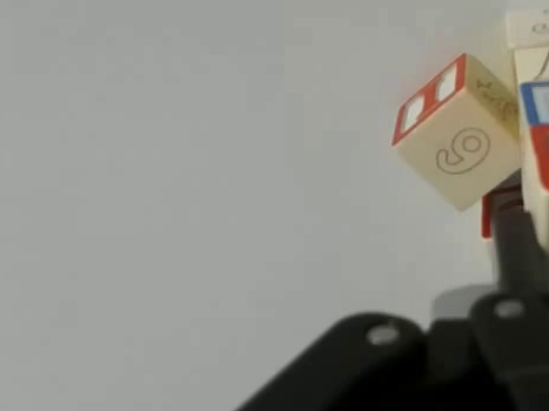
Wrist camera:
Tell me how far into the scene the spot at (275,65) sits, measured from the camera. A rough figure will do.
Approximately 27 cm
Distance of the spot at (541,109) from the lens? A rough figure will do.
Approximately 18 cm
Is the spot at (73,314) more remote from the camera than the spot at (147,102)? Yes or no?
Yes
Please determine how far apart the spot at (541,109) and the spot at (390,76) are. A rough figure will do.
Approximately 9 cm
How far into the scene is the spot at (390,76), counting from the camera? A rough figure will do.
Approximately 27 cm
